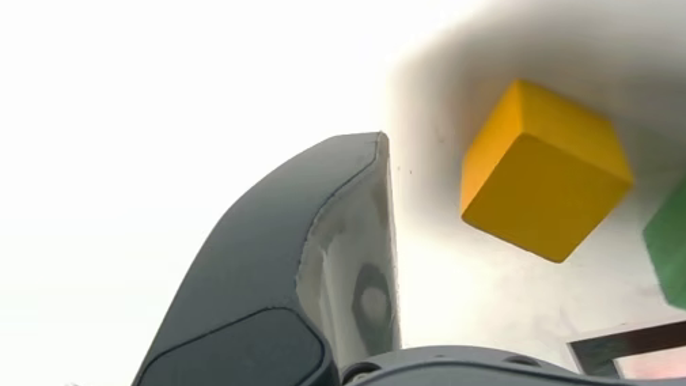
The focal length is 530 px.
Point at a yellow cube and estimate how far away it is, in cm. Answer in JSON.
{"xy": [546, 171], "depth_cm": 16.4}
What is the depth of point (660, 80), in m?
0.182
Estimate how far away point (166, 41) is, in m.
0.204
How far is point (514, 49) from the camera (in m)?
0.184
